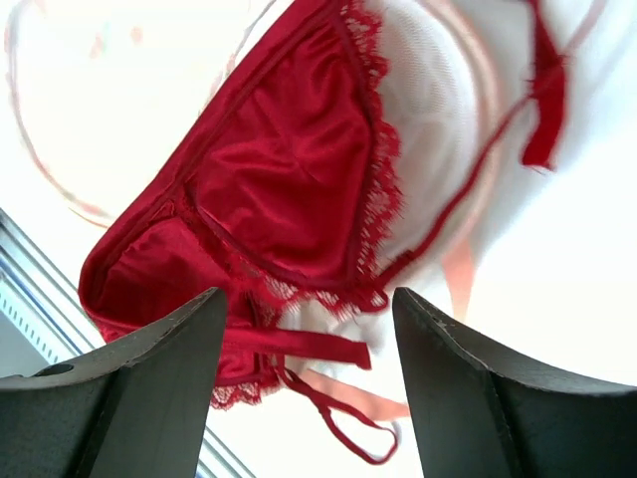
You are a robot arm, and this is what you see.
What is the distance between the camera and the surface at (590, 339)?
=> Maybe 21 centimetres.
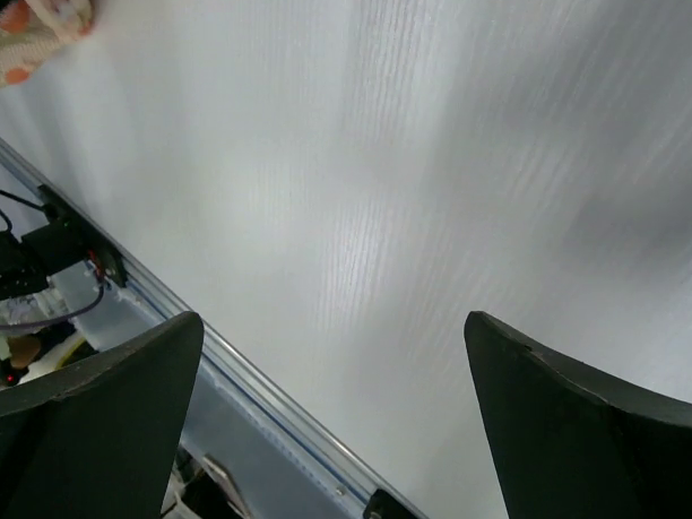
What is the distance between the camera and the surface at (301, 118)?
=> Maybe 23 centimetres.
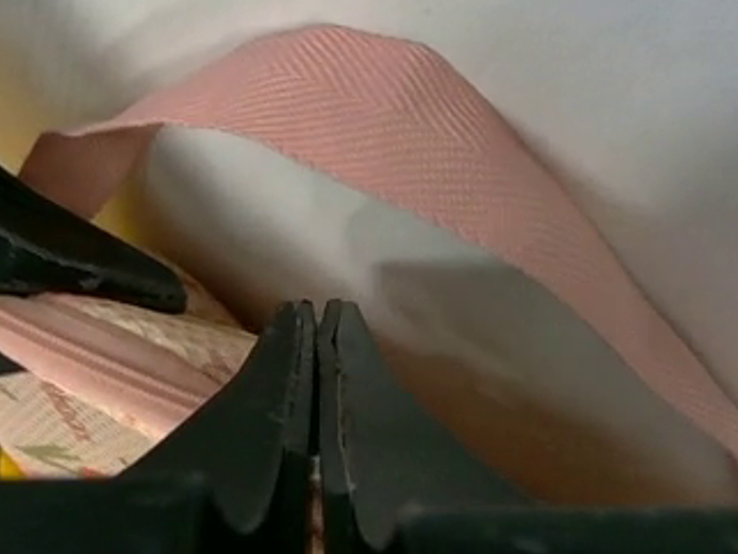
What is the distance between the camera and the surface at (688, 329)?
=> Maybe 11 centimetres.
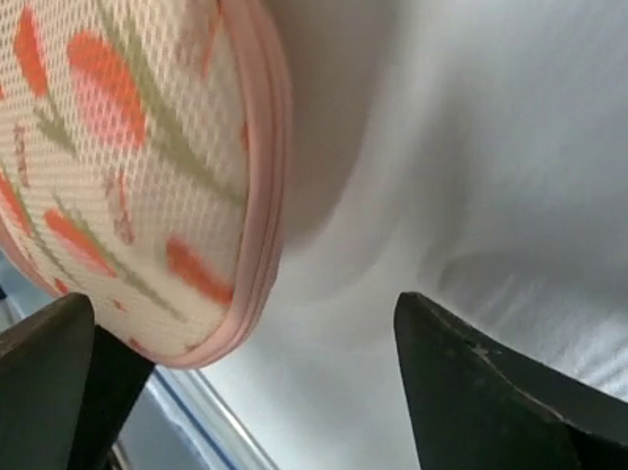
What is the distance between the camera and the surface at (461, 153)?
=> Maybe 13 centimetres.
